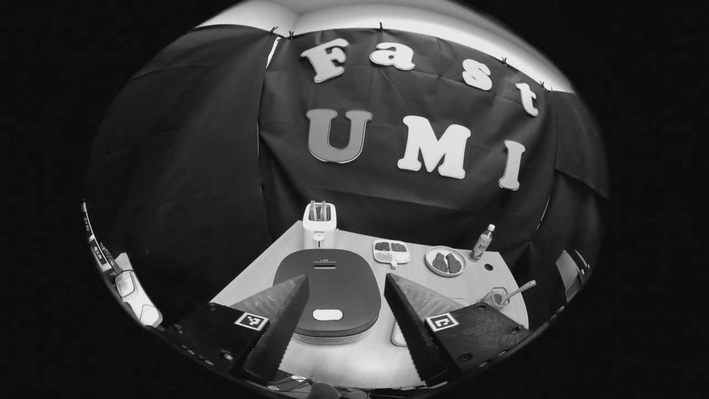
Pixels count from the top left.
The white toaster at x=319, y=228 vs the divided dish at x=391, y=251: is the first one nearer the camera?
yes

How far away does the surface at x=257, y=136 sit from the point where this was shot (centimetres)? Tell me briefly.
Roughly 75.5 centimetres from the viewpoint.

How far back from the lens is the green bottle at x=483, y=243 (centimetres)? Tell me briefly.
I'd estimate 56.5 centimetres.

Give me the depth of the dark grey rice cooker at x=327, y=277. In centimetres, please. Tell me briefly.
I'd say 30.8 centimetres.

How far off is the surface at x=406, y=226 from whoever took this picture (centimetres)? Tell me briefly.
That's 85.7 centimetres.

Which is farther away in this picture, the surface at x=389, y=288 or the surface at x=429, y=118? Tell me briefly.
The surface at x=429, y=118 lies farther out.

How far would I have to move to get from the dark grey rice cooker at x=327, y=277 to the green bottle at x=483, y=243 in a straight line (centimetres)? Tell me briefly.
About 64.0 centimetres, straight-line.

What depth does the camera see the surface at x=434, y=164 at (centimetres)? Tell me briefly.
Roughly 74.0 centimetres.

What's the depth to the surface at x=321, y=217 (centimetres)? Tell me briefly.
The surface at x=321, y=217 sits about 61.5 centimetres away.

